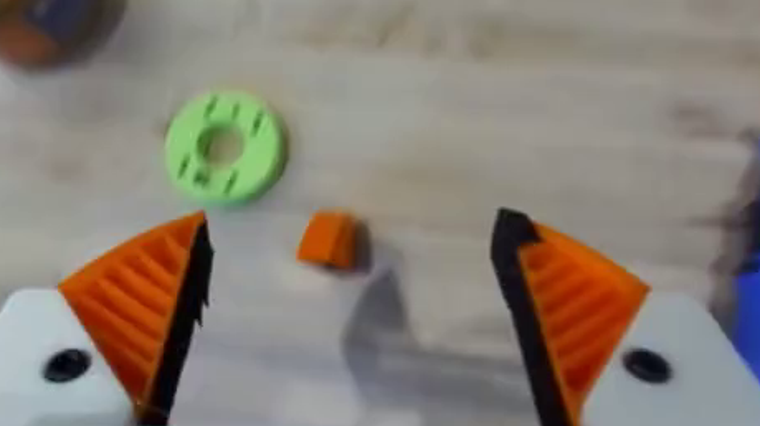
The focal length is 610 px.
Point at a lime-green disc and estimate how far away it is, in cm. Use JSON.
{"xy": [227, 116], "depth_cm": 44.6}
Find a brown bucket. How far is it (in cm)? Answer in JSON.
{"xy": [35, 22], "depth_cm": 43.9}
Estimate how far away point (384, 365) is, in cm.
40.9
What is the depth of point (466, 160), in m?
0.43
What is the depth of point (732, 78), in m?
0.41
